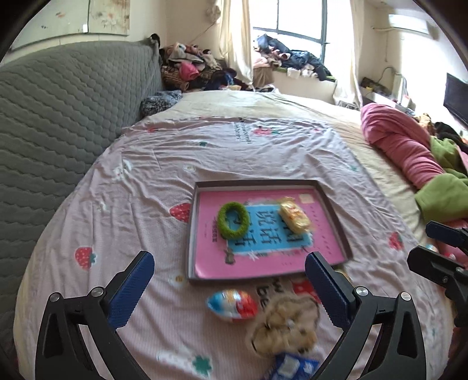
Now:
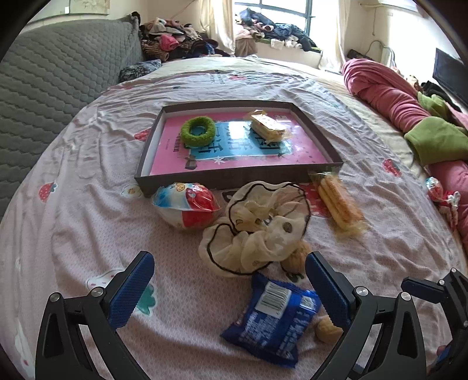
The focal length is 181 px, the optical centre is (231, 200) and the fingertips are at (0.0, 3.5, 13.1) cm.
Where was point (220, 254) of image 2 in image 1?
[260, 346]
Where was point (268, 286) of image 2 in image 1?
[285, 358]
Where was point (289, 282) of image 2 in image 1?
[298, 354]
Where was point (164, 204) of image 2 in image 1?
[218, 309]
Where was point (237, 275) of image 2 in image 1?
[269, 357]
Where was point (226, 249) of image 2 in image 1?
[263, 342]
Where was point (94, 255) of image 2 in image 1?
[156, 335]
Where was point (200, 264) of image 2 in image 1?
[242, 344]
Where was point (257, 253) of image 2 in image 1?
[283, 347]
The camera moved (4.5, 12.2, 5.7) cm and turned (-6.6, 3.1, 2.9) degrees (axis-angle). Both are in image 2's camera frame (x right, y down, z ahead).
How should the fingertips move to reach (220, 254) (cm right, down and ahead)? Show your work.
Match in image 1: (260, 346)
Lens distortion: too large to triangulate
Depth ≈ 14.0 cm
Right of the camera = (x - centre x) · depth / focal length = (220 - 231) · 14.0 / 181 = -0.9 cm
Down from the camera = (y - centre y) · depth / focal length = (254 - 200) · 14.0 / 181 = 4.2 cm
Offset = (right, down, depth) - fingertips = (-0.9, 4.2, 14.0) - (0.0, 3.5, 13.1) = (-0.9, 0.7, 0.9) cm
Would closing now pinch that exact spot? maybe
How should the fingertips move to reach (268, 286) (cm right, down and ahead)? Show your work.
Match in image 1: (285, 358)
Lens distortion: too large to triangulate
Depth ≈ 13.6 cm
Right of the camera ≈ 3.1 cm
Down from the camera ≈ 7.1 cm
Offset = (right, down, depth) - fingertips = (3.1, 7.1, 13.6) - (0.0, 3.5, 13.1) = (3.1, 3.6, 0.5) cm
Would closing now pinch that exact spot? no
